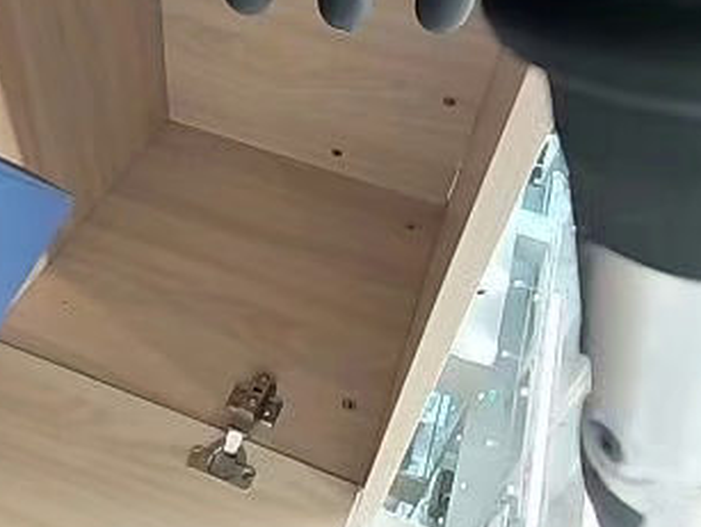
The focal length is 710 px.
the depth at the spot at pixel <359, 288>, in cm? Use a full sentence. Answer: From the viewpoint of this photo, the spot at pixel <359, 288> is 68.0 centimetres away.
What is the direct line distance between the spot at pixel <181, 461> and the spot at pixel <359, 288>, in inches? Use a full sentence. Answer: The distance of the spot at pixel <181, 461> from the spot at pixel <359, 288> is about 8.8 inches.
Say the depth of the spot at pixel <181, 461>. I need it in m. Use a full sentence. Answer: The distance from the camera to the spot at pixel <181, 461> is 0.578 metres.
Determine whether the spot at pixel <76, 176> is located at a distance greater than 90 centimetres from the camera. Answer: no
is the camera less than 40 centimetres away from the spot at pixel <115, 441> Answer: no
